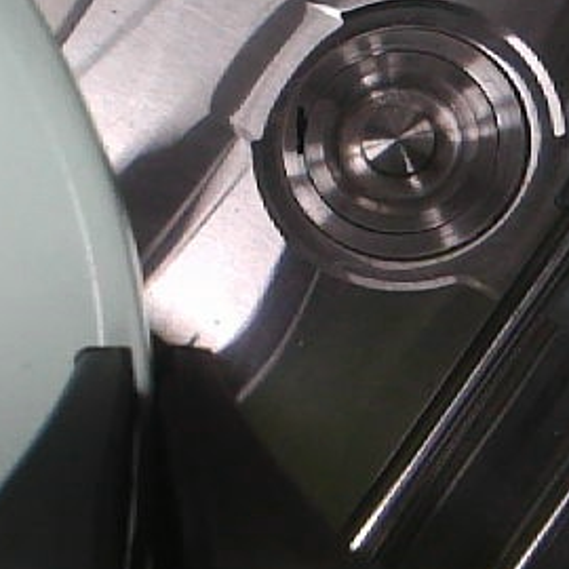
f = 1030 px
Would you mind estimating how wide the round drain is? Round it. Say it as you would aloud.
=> eleven centimetres
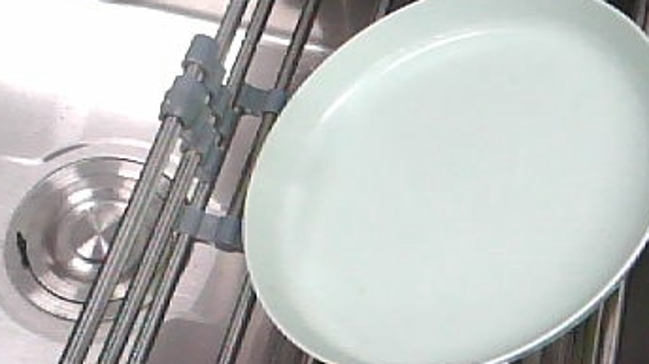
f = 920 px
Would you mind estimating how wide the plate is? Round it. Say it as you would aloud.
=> eighteen centimetres
